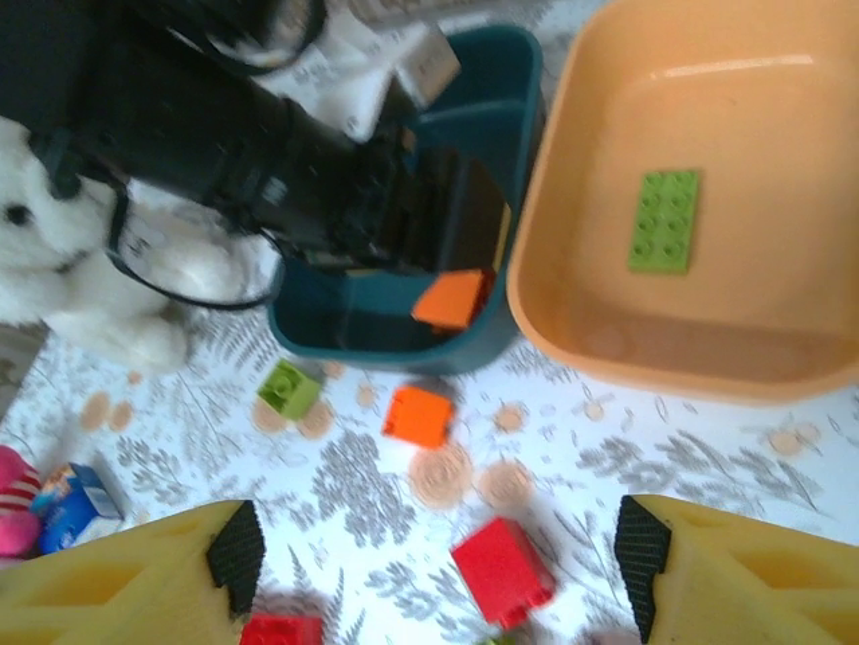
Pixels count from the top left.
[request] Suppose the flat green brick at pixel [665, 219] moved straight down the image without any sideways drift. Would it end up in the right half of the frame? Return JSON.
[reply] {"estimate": "yes"}
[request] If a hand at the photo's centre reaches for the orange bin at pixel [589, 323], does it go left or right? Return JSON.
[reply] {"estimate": "right"}
